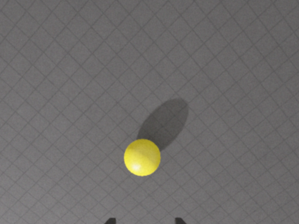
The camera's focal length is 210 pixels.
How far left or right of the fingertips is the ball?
0.004 m to the left
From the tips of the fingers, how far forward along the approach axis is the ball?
approx. 0.120 m
